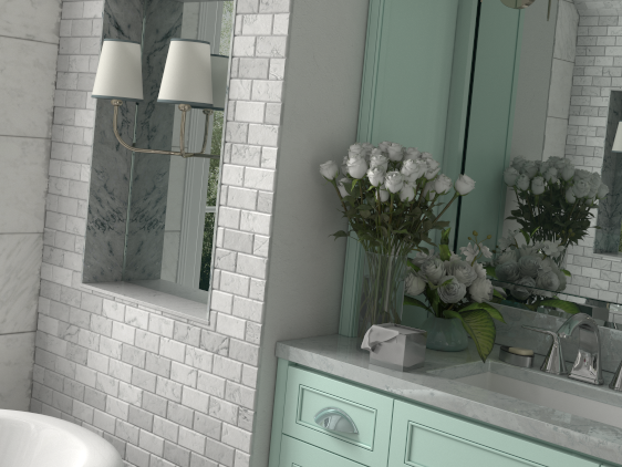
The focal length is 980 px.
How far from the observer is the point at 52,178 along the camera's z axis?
372 centimetres

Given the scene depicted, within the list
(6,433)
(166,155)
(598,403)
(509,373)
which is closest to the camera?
(598,403)

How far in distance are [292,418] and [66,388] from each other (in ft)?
3.55

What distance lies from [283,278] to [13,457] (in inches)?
43.2

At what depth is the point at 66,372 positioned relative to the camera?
3.66 metres

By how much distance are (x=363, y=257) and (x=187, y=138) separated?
2.57 ft

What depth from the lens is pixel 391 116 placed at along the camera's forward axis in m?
3.22

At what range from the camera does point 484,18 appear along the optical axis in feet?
11.0

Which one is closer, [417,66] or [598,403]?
[598,403]

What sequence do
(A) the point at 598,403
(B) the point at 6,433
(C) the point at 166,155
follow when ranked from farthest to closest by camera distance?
(C) the point at 166,155 > (B) the point at 6,433 > (A) the point at 598,403

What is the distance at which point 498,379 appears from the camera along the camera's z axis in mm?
3083

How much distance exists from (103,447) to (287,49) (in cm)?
135

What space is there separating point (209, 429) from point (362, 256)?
74 centimetres

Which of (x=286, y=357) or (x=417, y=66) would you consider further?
(x=417, y=66)

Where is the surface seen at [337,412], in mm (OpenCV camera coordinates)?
(74, 516, 2879)

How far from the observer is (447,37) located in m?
3.39

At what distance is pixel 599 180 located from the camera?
3101 millimetres

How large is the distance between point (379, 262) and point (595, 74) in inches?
36.0

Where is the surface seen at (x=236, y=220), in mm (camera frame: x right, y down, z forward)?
(-233, -40, 3044)

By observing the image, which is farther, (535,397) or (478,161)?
(478,161)

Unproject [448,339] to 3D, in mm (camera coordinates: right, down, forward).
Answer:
(432, 330, 3131)

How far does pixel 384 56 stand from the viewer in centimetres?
314

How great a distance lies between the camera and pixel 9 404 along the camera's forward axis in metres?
3.76
